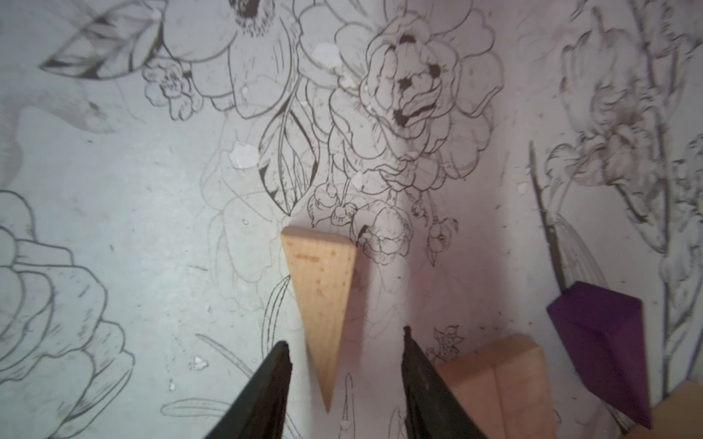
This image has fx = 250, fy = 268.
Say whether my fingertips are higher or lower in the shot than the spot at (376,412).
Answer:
higher
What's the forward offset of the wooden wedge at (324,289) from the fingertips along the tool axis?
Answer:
about 5 mm
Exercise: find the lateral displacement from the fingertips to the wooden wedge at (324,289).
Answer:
left: 8 mm
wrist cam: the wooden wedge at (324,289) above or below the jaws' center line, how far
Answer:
up: 26 mm
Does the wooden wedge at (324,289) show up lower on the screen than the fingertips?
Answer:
no
